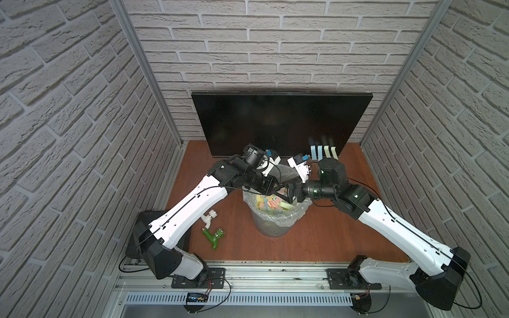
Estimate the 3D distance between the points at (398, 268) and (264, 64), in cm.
90.0
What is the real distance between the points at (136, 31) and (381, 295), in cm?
141.9
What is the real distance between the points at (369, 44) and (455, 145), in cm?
51.6
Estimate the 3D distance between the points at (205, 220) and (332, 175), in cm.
63.5
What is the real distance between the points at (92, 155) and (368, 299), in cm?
108.1
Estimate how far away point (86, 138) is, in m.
0.589
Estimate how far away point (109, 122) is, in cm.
68.3
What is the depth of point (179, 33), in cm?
79.1
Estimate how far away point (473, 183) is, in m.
0.607
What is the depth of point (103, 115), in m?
0.656
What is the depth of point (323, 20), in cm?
75.3
